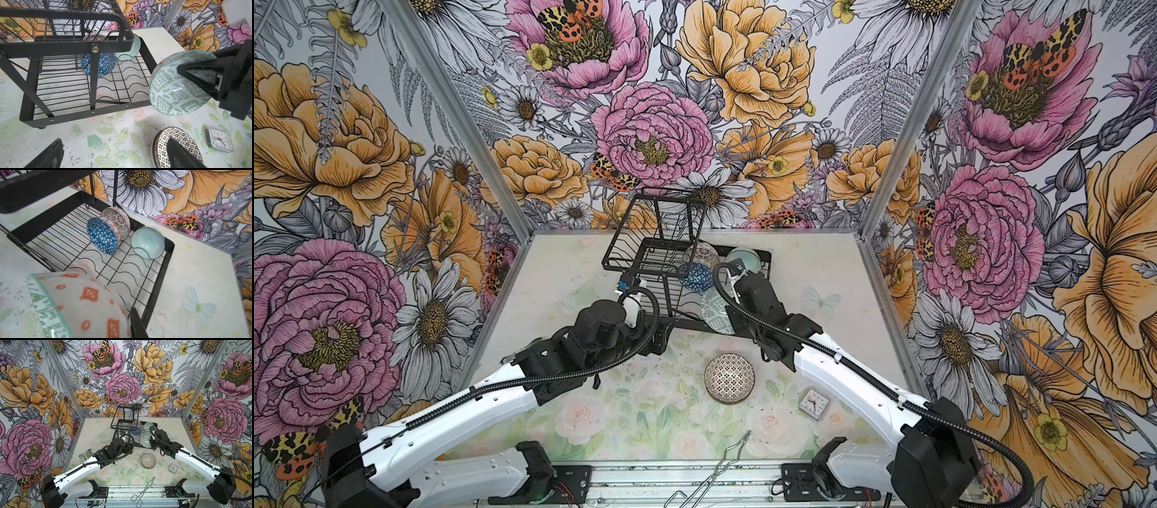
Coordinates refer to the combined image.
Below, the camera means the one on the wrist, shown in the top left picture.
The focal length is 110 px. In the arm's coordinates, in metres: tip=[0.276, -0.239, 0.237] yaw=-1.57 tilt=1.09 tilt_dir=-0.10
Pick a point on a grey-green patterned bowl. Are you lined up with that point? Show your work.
Grey-green patterned bowl: pixel (169, 91)
Spot straight below the gripper: (99, 158)
Offset right in the image ≈ 0.135 m
Offset up in the image ≈ 0.107 m
Image right, in the arm's axes = (cos(yaw), sin(yaw)) = (cos(-1.57), sin(-1.57)) = (0.001, -1.000)
Image up, in the arm's axes = (-sin(yaw), cos(yaw)) = (1.000, 0.001)
Move = offset right · image right + offset up · image up = 0.135 · (0.001, -1.000) + 0.107 · (1.000, 0.001) = (0.107, -0.135) m
New position = tip + move = (0.276, -0.239) + (0.107, -0.135) = (0.383, -0.374) m
Length of the move = √(0.107² + (-0.135)²) = 0.172 m
Lined up (within 0.02 m)? 0.172 ≥ 0.02, so no
